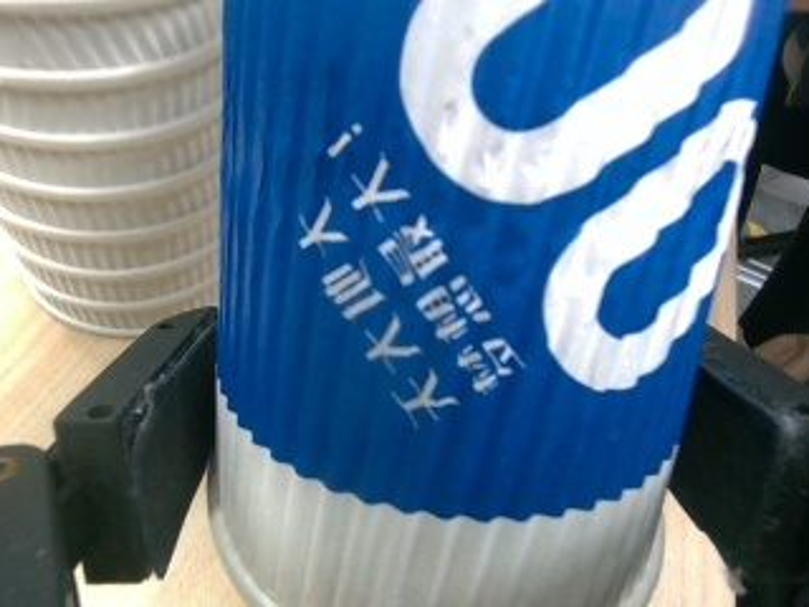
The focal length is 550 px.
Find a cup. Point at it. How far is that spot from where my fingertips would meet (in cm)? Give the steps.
Where the fingertips would meet: at (416, 340), depth ≈ 11.4 cm
Cup: at (486, 150), depth ≈ 4.8 cm
Ahead = object depth - fingertip depth = 4.8 - 11.4 = -6.6 cm
Right of the fingertips ≈ 0.1 cm
Down from the fingertips ≈ -2.1 cm
Distance = √(ahead² + right² + down²) = √((-6.6)² + 0.1² + (-2.1)²) = 6.9 cm
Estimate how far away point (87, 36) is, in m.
0.100
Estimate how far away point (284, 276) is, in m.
0.057
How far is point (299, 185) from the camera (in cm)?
5.3
